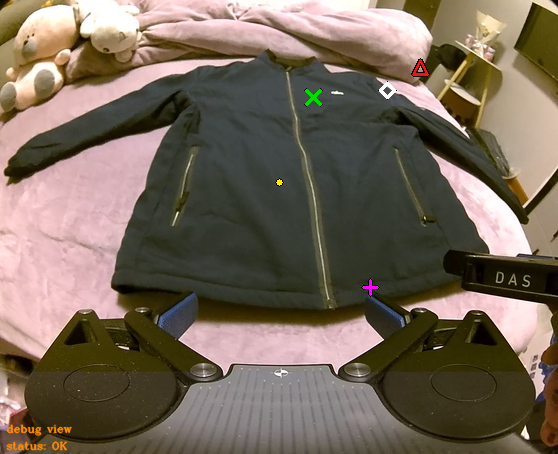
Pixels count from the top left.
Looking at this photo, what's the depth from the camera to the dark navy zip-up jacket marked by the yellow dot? 0.351 meters
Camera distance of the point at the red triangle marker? 0.672 meters
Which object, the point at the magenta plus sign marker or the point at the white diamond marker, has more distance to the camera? the point at the white diamond marker
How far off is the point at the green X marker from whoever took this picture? 0.524 meters
